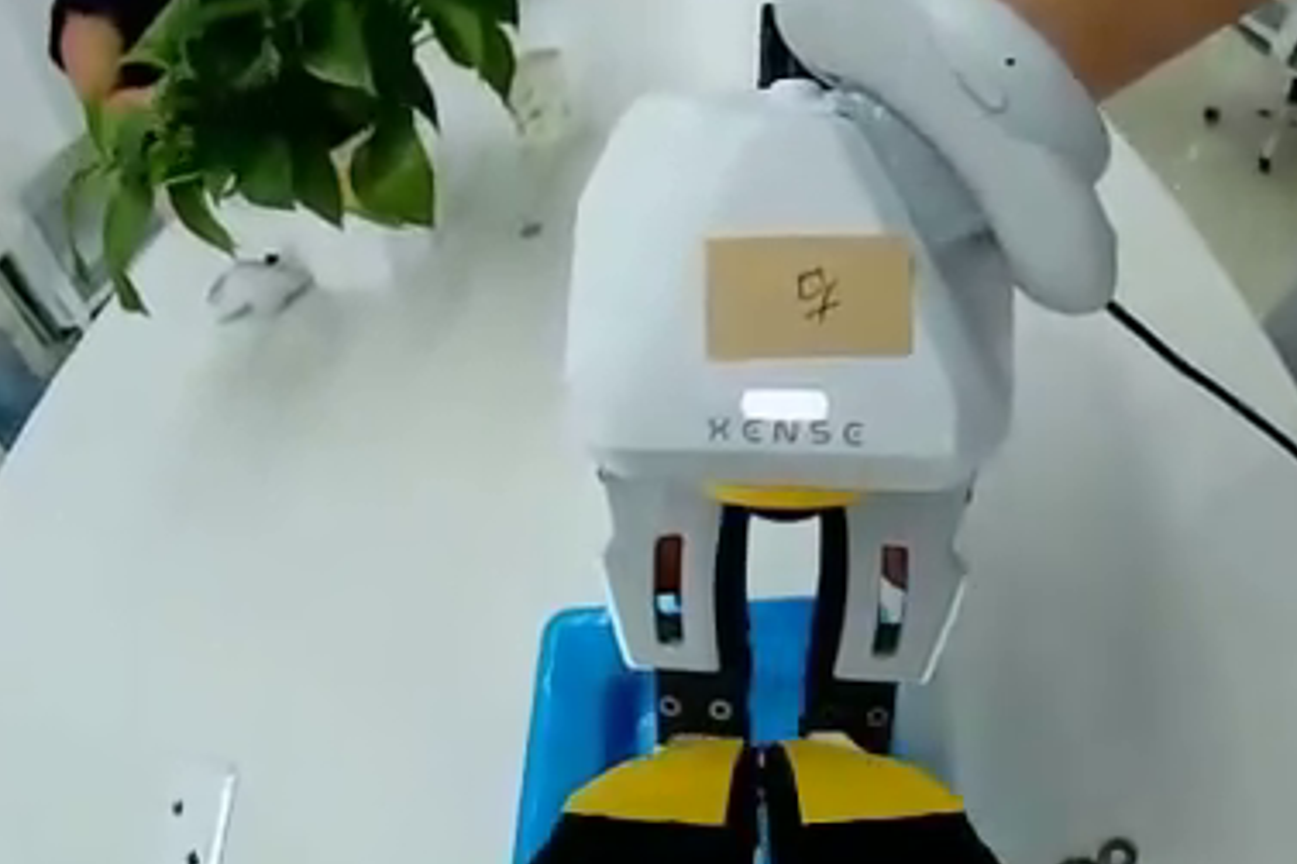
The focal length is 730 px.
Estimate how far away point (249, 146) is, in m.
0.340
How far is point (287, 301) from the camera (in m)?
0.534
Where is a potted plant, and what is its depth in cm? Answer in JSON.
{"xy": [287, 101], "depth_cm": 34.5}
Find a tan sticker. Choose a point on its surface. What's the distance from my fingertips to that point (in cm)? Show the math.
Where the fingertips would meet: pixel (777, 756), depth ≈ 11.6 cm
Tan sticker: pixel (786, 297), depth ≈ 9.0 cm
Forward = object depth - fingertip depth = 9.0 - 11.6 = -2.6 cm
Right of the fingertips ≈ 0.0 cm
Down from the fingertips ≈ -7.3 cm
Total distance = √(forward² + right² + down²) = √((-2.6)² + 0.0² + (-7.3)²) = 7.7 cm
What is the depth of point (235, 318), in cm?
54.3
